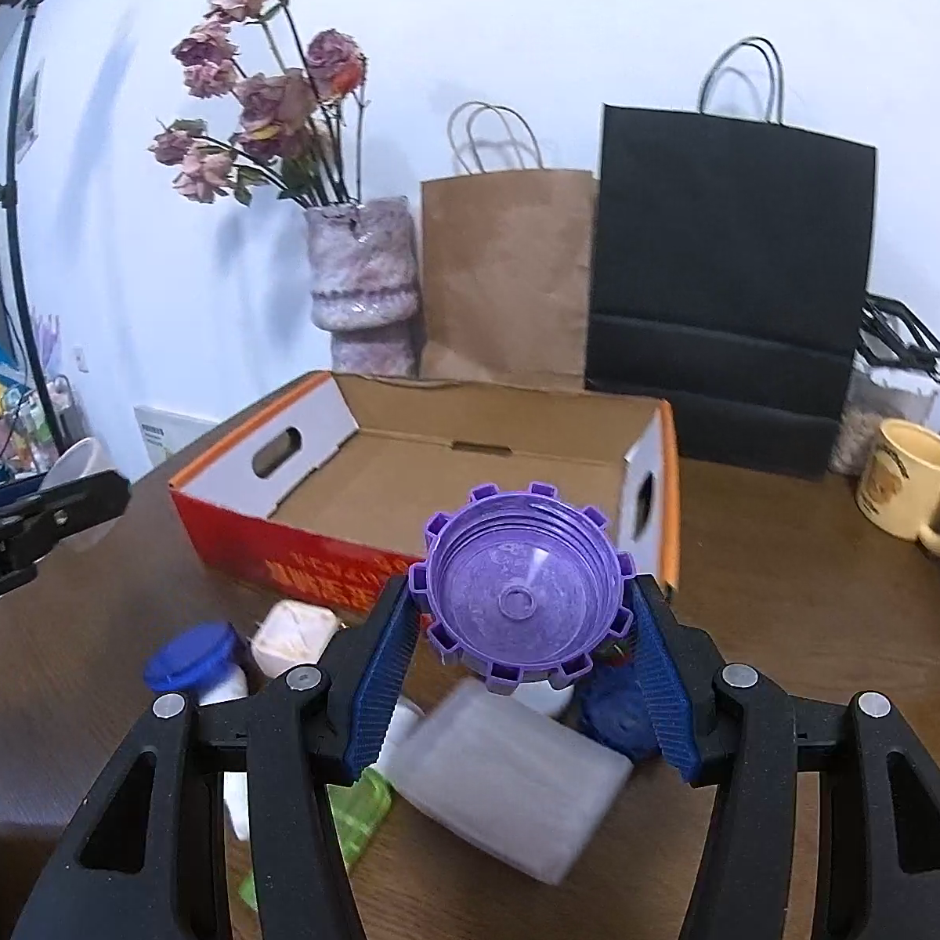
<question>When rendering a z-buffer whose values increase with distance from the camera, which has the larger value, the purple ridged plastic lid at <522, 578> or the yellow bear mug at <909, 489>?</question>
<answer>The yellow bear mug</answer>
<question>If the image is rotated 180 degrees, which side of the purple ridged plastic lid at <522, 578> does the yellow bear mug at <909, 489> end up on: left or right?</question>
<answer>Left</answer>
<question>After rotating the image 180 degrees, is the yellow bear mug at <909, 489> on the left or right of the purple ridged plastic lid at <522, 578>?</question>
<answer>Left</answer>
